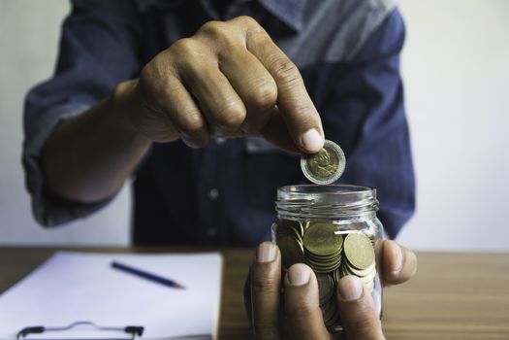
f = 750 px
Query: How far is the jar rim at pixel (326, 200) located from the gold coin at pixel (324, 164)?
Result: The direct distance between the jar rim at pixel (326, 200) and the gold coin at pixel (324, 164) works out to 3.8 centimeters.
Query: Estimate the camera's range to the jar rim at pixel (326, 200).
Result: The jar rim at pixel (326, 200) sits 42.5 centimeters from the camera.
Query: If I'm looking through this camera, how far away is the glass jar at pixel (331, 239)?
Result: The depth of the glass jar at pixel (331, 239) is 41.6 centimeters.
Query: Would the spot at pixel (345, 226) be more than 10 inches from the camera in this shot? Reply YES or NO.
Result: YES
